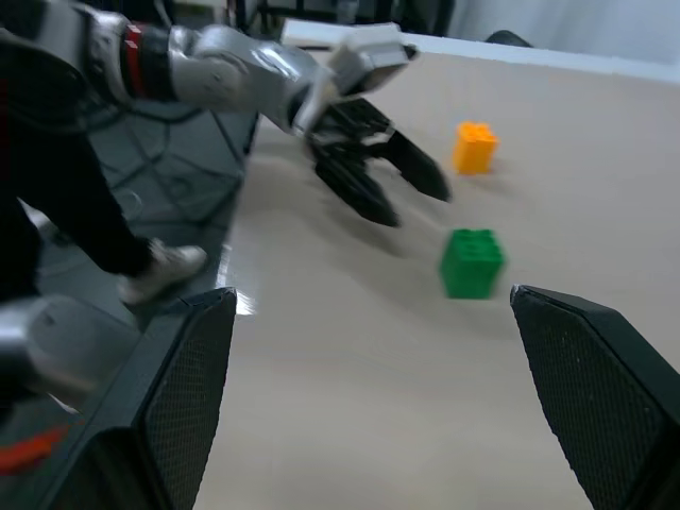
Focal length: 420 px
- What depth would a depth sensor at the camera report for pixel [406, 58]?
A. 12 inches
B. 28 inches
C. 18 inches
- A
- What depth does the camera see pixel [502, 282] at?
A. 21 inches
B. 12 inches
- B
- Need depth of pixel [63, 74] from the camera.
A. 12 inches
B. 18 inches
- A
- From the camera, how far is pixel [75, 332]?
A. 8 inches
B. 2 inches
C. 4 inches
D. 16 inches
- D
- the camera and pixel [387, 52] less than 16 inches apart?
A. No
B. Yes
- B
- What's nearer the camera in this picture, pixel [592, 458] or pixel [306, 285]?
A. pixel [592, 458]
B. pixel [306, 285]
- A
